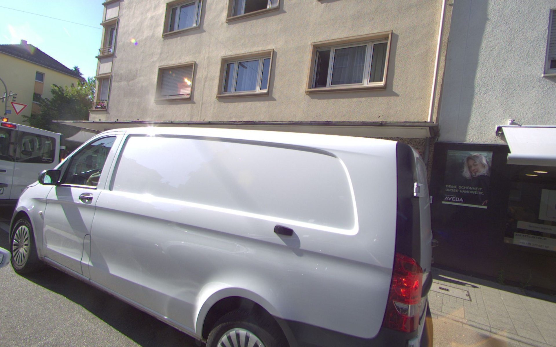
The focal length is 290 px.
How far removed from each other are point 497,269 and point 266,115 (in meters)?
7.11

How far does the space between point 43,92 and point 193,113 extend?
40598 mm

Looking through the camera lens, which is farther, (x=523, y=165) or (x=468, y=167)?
(x=468, y=167)

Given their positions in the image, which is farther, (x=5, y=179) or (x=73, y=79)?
(x=73, y=79)

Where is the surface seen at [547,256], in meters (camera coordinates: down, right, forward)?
(1.43, 5.28, 5.62)

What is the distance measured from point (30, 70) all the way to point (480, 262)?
5050 cm

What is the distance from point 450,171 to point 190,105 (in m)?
9.17

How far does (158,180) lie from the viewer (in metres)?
2.46

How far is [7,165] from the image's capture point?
5.67m

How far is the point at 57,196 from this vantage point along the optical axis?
10.3 feet

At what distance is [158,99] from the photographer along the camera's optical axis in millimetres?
12513

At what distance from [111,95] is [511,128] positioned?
628 inches

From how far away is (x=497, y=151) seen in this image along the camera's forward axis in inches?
240

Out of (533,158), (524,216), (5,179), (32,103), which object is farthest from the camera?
(32,103)

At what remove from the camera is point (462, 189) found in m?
6.34

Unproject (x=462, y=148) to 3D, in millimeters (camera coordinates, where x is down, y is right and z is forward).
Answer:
(-713, 4120, 6412)

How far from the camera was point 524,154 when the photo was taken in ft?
14.7

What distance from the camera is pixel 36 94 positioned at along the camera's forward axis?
125 ft

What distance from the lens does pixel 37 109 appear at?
38218 millimetres

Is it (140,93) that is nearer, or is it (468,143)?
(468,143)

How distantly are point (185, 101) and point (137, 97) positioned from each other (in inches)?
131

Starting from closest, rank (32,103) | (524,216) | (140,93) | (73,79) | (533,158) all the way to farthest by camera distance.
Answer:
(533,158)
(524,216)
(140,93)
(32,103)
(73,79)

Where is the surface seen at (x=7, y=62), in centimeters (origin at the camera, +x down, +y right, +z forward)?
(-1419, -3351, 3528)
